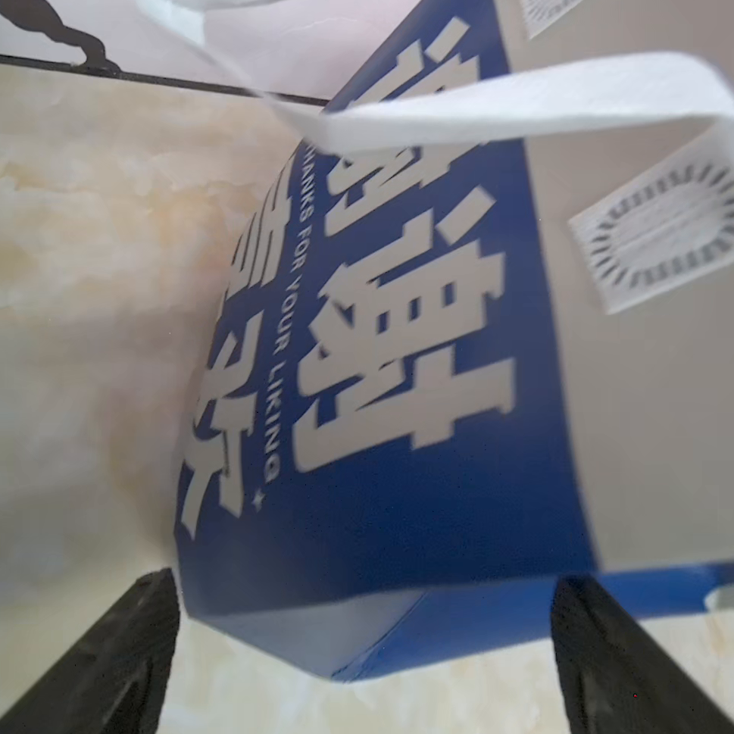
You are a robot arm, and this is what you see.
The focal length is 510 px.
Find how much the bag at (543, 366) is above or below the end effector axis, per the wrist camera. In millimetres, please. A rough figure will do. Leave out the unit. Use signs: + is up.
39
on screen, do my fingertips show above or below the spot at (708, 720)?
above
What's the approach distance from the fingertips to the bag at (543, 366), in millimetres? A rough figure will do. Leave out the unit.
16
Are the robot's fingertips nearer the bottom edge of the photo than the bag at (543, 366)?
yes
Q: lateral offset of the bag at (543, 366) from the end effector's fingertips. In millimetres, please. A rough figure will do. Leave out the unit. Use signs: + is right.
33
